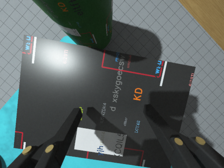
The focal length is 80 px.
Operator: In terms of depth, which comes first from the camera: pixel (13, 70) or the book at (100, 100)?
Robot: the book at (100, 100)
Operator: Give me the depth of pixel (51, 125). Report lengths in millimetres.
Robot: 113 millimetres
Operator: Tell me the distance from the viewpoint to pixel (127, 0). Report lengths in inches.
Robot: 5.3 inches
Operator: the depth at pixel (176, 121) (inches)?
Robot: 4.5 inches
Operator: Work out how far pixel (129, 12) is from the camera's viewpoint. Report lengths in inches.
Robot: 5.3 inches
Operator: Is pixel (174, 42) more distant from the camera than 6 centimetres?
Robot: yes
